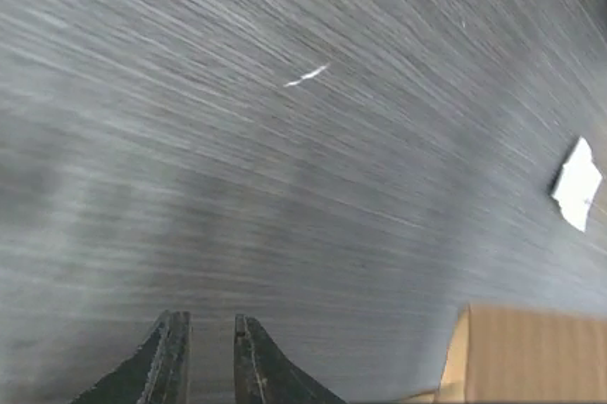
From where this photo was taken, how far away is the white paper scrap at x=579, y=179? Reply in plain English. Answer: The image puts the white paper scrap at x=579, y=179 at a depth of 0.434 m.
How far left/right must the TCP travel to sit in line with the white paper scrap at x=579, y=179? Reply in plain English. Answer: Measured sideways from the fingers, the position of the white paper scrap at x=579, y=179 is 0.289 m to the right.
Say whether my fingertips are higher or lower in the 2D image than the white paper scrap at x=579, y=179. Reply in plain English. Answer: The fingertips are lower in the 2D image.
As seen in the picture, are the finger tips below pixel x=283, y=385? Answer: No.
